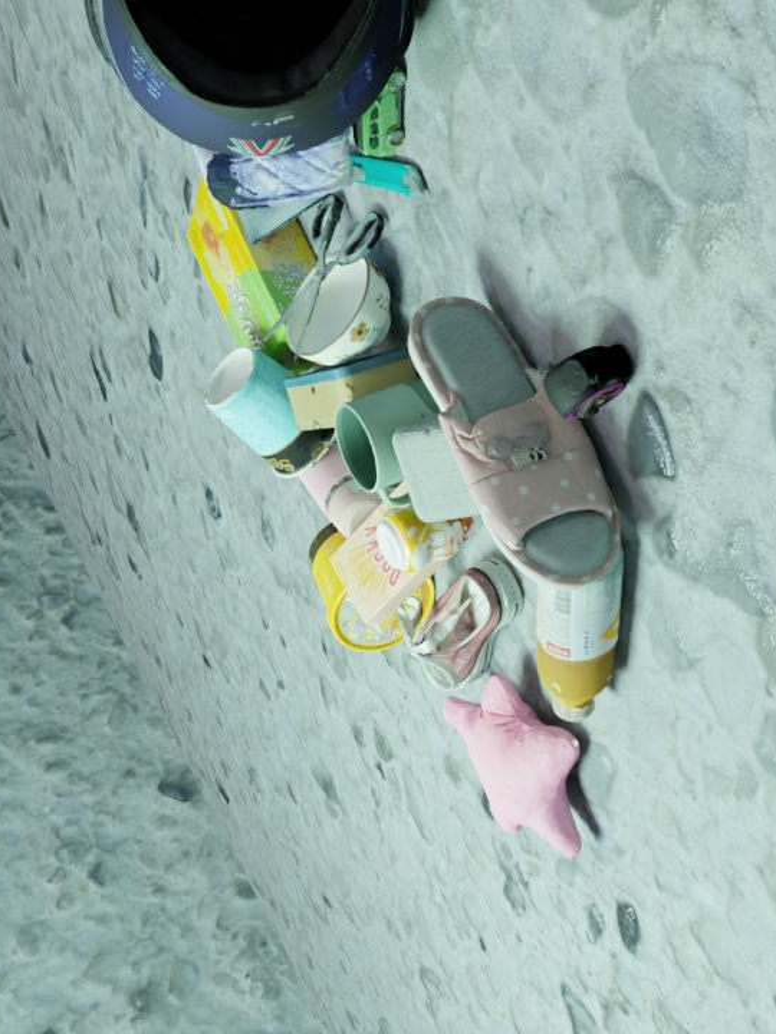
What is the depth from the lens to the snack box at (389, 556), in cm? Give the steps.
Opposite edges: (361, 619), (463, 526)
Actual size across the view ≈ 13.6 cm
Size in the image = √((463 − 361)² + (619 − 526)²) = 138 px
Focal length ≈ 1320 px
Depth = focal length × actual size ÷ size in the image = 1320 × 13.6 ÷ 138 = 130.1 cm
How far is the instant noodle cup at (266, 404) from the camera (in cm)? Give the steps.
Opposite edges: (220, 362), (317, 460)
Actual size across the view ≈ 14.7 cm
Size in the image = √((317 − 220)² + (460 − 362)²) = 138 px
Depth = focal length × actual size ÷ size in the image = 1320 × 14.7 ÷ 138 = 140.6 cm
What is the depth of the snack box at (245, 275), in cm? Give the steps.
Opposite edges: (203, 179), (298, 371)
Actual size across the view ≈ 23.4 cm
Size in the image = √((298 − 203)² + (371 − 179)²) = 214 px
Depth = focal length × actual size ÷ size in the image = 1320 × 23.4 ÷ 214 = 144.3 cm
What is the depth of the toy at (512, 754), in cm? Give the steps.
Opposite edges: (487, 679), (574, 858)
Actual size across the view ≈ 19.3 cm
Size in the image = √((574 − 487)² + (858 − 679)²) = 199 px
Depth = focal length × actual size ÷ size in the image = 1320 × 19.3 ÷ 199 = 128.0 cm
